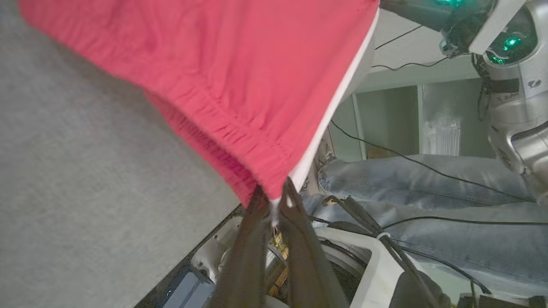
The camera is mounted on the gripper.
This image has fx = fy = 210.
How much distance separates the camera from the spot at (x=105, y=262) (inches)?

6 inches

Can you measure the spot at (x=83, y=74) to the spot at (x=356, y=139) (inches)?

45 inches

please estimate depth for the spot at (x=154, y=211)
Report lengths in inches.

7 inches

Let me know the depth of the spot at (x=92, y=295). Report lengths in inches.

6 inches

